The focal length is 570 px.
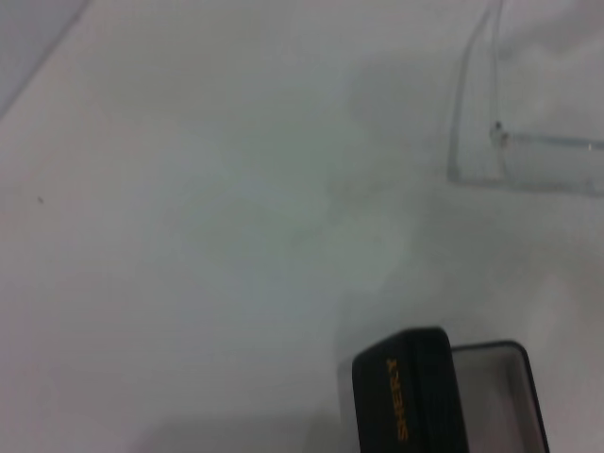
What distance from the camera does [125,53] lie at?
39.8cm

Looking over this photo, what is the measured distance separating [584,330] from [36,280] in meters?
0.301

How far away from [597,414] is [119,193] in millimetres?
285

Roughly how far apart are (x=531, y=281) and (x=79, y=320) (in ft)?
0.808

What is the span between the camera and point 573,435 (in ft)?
0.868

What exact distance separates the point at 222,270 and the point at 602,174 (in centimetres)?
21.1

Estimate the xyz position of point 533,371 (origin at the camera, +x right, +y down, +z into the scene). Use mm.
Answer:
(114, 68, 278)

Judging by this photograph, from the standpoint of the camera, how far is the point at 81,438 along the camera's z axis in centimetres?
30.4

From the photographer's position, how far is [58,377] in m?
0.319

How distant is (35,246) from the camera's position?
1.160 feet

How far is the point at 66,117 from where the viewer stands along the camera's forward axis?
15.20 inches

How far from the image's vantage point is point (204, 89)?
37.5cm

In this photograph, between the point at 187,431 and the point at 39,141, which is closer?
the point at 187,431

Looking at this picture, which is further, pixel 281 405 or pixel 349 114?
pixel 349 114

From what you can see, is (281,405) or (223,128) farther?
(223,128)

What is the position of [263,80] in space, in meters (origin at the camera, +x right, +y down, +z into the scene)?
(-0.021, -0.095, 0.369)

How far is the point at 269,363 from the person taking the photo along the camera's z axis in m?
0.301

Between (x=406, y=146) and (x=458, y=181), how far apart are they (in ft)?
0.119

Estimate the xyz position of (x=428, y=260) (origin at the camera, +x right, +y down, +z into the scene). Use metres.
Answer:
(0.071, 0.017, 0.306)

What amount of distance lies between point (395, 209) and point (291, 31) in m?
0.146

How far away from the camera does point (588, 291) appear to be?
0.287 m
